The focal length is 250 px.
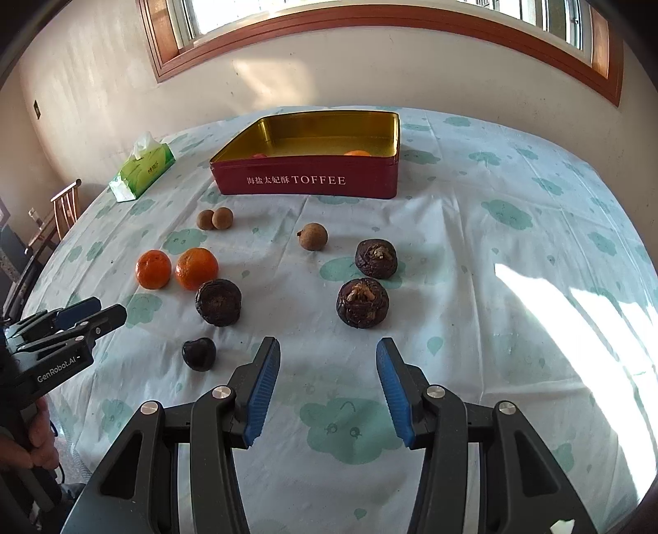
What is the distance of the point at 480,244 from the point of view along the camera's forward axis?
0.696 feet

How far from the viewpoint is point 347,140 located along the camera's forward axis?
36.8cm

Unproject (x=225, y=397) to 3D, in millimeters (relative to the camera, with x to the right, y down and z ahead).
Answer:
(-33, 39, 72)

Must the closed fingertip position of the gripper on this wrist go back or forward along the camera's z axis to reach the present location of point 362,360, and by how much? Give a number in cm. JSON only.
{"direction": "forward", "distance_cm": 3.5}

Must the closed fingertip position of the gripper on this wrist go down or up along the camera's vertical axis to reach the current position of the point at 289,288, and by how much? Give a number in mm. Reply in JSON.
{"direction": "up", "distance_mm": 29}

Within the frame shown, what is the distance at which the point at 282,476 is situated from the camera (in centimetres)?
12.2

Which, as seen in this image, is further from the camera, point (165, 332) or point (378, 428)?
point (165, 332)

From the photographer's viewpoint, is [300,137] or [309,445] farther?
[300,137]

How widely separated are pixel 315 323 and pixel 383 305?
0.05 m

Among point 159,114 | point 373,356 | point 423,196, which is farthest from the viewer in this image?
point 159,114

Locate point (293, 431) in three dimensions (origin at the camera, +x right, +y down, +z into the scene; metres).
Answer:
(-0.022, 0.097, 0.140)

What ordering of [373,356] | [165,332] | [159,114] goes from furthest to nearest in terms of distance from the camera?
[159,114] > [165,332] > [373,356]

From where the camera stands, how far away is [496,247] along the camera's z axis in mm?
207

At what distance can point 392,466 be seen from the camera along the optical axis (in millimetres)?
119

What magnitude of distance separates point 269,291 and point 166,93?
1012 millimetres

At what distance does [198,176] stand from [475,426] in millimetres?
461

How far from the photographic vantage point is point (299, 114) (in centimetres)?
35.9

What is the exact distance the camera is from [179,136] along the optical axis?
57.4 centimetres

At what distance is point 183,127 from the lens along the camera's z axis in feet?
2.47

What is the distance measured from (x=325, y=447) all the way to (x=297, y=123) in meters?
0.44

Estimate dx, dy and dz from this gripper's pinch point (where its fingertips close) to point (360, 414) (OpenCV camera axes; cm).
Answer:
(1.9, 4.9, 1.4)

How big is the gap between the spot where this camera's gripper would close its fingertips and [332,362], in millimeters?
42

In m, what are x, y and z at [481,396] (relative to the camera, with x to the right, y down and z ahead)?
(0.102, 0.078, 0.132)

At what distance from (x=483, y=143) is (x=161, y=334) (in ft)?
1.78

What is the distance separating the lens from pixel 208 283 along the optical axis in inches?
7.14

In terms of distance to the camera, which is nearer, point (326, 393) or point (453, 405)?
point (453, 405)

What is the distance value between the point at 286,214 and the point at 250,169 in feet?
0.25
